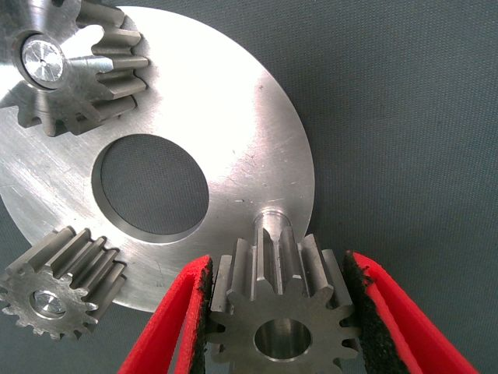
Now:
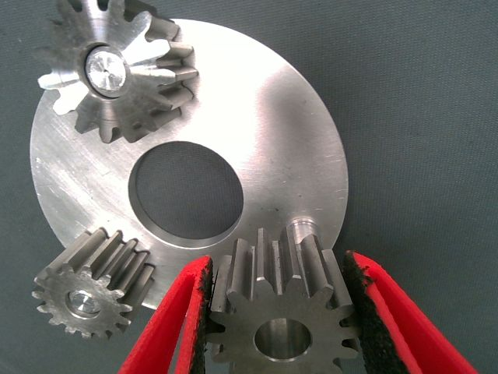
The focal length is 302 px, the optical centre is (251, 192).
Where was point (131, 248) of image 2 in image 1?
[99, 245]
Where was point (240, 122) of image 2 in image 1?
[197, 111]
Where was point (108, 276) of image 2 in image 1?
[69, 274]
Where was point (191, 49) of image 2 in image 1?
[141, 37]
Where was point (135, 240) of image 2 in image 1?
[104, 237]
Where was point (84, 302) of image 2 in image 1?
[49, 302]
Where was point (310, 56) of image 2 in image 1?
[265, 39]
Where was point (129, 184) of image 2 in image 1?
[92, 180]
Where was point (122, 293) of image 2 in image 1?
[86, 291]
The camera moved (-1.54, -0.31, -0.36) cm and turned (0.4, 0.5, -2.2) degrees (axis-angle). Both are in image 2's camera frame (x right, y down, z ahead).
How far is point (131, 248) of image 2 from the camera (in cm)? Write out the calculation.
Match in image 1: (99, 245)
Lens distortion: small
With the camera's turn undone = (99, 245) rotated by (-0.4, -0.5, 2.2) degrees = (94, 241)
Shift in x = 94 - 131 = -37 px
Pixels from centre = 94 - 251 = -157 px
Depth = (focal length * move right - pixels from centre * move ahead) / shift = (302 * (-1.54) - (-157) * (-0.36)) / (-37) = (-465.08 - 56.52) / (-37) = -521.6 / (-37) = 14.1 cm
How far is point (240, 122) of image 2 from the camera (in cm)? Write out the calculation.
Match in image 1: (197, 111)
Lens distortion: small
With the camera's turn undone = (197, 111) rotated by (-0.4, -0.5, 2.2) degrees = (197, 111)
Shift in x = 197 - 240 = -43 px
Pixels from centre = 197 - 251 = -54 px
Depth = (focal length * move right - pixels from centre * move ahead) / shift = (302 * (-1.54) - (-54) * (-0.36)) / (-43) = (-465.08 - 19.44) / (-43) = -484.52 / (-43) = 11.3 cm
